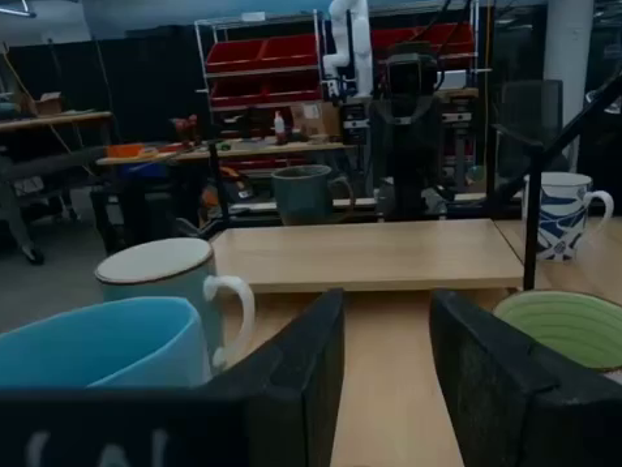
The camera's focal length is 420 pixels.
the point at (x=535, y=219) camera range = 0.4 m.
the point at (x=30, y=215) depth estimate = 4.1 m.
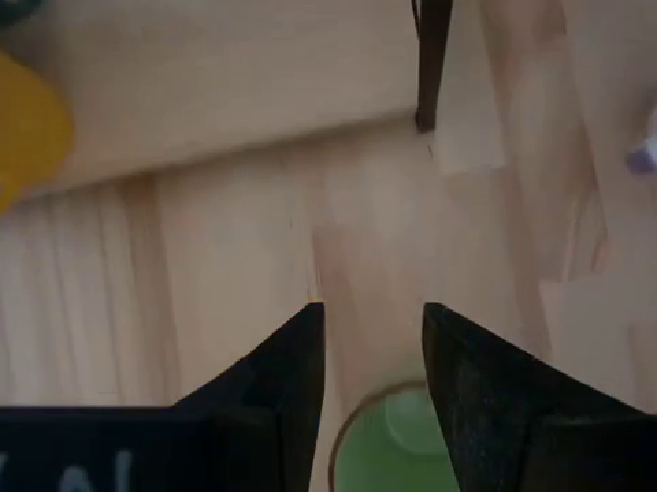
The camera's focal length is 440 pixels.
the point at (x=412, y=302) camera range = 0.3 m.
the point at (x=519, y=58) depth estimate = 0.3 m.
